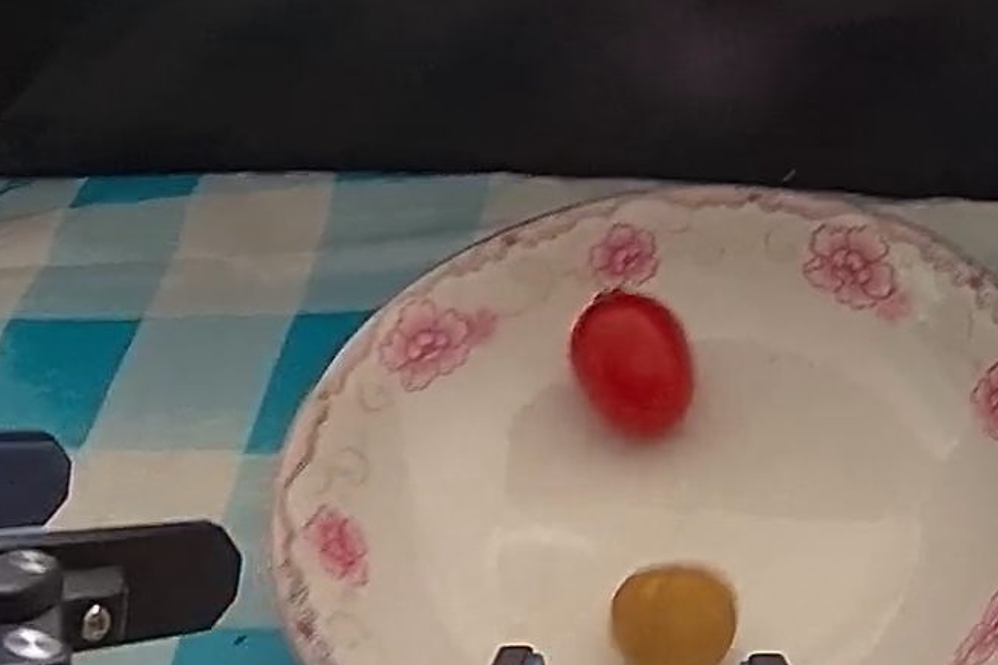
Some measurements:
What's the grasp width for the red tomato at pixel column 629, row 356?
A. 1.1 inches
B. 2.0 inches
A

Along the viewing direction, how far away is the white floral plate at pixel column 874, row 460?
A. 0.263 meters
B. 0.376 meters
A

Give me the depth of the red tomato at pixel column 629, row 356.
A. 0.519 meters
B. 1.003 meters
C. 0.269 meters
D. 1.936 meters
C

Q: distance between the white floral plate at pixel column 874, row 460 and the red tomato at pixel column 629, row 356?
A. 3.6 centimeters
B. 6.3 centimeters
B

